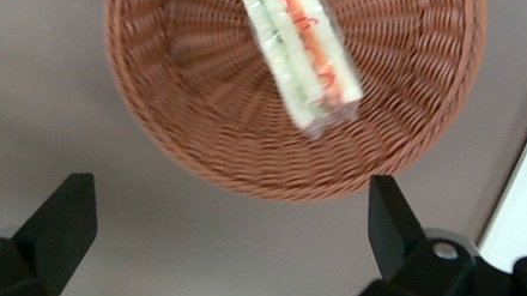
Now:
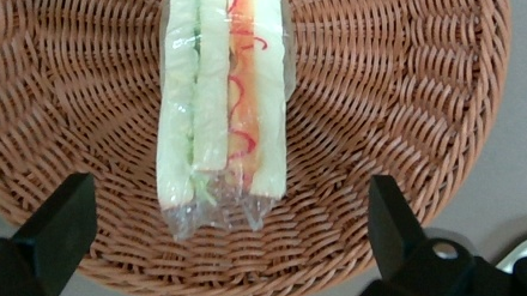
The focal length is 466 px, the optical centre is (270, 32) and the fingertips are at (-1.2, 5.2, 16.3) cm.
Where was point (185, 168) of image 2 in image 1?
[302, 105]
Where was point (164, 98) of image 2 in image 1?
[275, 74]
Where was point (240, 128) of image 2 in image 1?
[322, 72]
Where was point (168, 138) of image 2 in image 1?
[287, 93]
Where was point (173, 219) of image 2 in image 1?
[309, 132]
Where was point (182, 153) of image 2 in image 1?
[298, 98]
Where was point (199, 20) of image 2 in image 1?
[274, 25]
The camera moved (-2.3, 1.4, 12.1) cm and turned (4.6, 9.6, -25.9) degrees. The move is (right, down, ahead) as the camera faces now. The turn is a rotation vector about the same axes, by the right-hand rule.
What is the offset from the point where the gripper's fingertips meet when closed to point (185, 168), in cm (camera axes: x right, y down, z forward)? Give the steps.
Match in image 1: (302, 105)
Lens distortion: small
With the camera's turn undone = (302, 105) rotated by (-4.6, -9.6, 25.9) degrees = (182, 133)
Shift in y = 133 − 168 = -35 px
Pixels from centre = 133 − 32 = 101 px
Depth = (focal length × move down − pixels from centre × move ahead) / shift = (466 × 1.4 − 101 × 12.1) / (-35) = (652.4 − 1222.1) / (-35) = -569.7 / (-35) = 16.3 cm
Right of the camera = (x − centre x) × depth / focal length = (185 − 270) × 16.3 / 466 = -3.0 cm
Down from the camera = (y − centre y) × depth / focal length = (168 − 32) × 16.3 / 466 = 4.8 cm
From the fingertips = (right, down, depth) − fingertips = (-3.0, 4.8, 16.3) − (-1.2, 5.2, 16.3) = (-1.8, -0.4, 0.0) cm
Between the fingers? yes
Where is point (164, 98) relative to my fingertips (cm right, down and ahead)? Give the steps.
Match in image 1: (275, 74)
Lens distortion: small
With the camera's turn undone = (275, 74) rotated by (-4.6, -9.6, 25.9) degrees = (171, 92)
Shift in x = 171 − 164 = 7 px, too small to triangulate
Depth by eye ≈ 17.5 cm
Right of the camera = (x − centre x) × depth / focal length = (164 − 270) × 17.5 / 466 = -4.0 cm
Down from the camera = (y − centre y) × depth / focal length = (98 − 32) × 17.5 / 466 = 2.5 cm
From the fingertips = (right, down, depth) − fingertips = (-4.0, 2.5, 17.5) − (-1.2, 5.2, 16.3) = (-2.8, -2.7, 1.2) cm
Between the fingers? no
